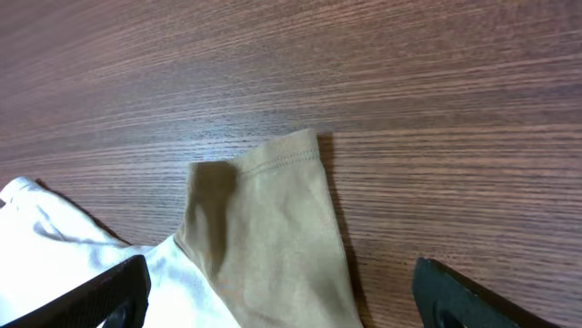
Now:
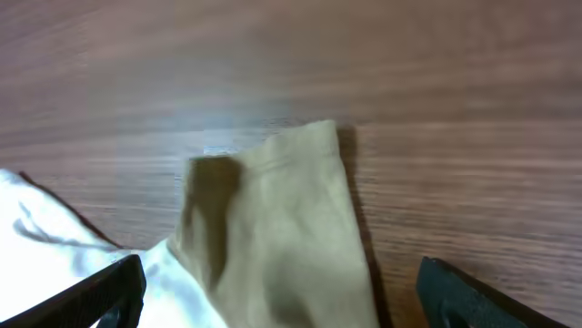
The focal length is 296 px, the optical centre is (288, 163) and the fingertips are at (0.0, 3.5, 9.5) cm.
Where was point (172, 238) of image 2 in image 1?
[178, 234]
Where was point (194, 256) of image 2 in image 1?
[197, 248]
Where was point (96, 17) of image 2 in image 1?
[104, 37]
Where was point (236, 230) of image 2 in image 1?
[234, 225]
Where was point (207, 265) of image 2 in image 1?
[209, 256]
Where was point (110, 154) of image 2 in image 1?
[119, 161]
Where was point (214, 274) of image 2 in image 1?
[215, 263]
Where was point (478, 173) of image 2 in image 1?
[435, 171]
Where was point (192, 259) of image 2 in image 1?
[196, 251]
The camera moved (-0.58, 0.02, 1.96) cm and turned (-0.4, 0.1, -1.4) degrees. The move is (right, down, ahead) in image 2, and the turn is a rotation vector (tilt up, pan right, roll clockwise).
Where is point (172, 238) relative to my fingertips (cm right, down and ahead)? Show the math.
In image 1: (178, 234)
Lens distortion: small, but there's too little parallax to triangulate reliably
Estimated depth: about 13.7 cm
Right of the camera = (x - centre x) * depth / focal length = (172 - 288) * 13.7 / 296 = -5.4 cm
Down from the camera = (y - centre y) * depth / focal length = (238 - 163) * 13.7 / 296 = 3.5 cm
From the fingertips = (right, down, depth) - fingertips = (-5.4, 3.5, 13.7) - (0.0, 3.5, 9.5) = (-5.4, 0.0, 4.2) cm
If I closed now, would that point be between the fingertips? no
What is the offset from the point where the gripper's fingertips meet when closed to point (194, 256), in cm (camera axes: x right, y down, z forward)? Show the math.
In image 1: (197, 248)
Lens distortion: small
Without the rotation = (197, 248) rotated by (0.4, -0.1, 1.4) degrees = (195, 244)
Disparity in y = 244 - 256 = -12 px
Pixels from centre = 244 - 163 = 81 px
Depth = (focal length * move down - pixels from centre * move ahead) / disparity = (296 * 0.02 - 81 * 1.96) / (-12) = (5.92 - 158.76) / (-12) = -152.84 / (-12) = 12.7 cm
Right of the camera = (x - centre x) * depth / focal length = (194 - 288) * 12.7 / 296 = -4.0 cm
Down from the camera = (y - centre y) * depth / focal length = (256 - 163) * 12.7 / 296 = 4.0 cm
From the fingertips = (right, down, depth) - fingertips = (-4.0, 4.0, 12.7) - (0.0, 3.5, 9.5) = (-4.0, 0.5, 3.2) cm
If I closed now, would that point be between the fingertips? no
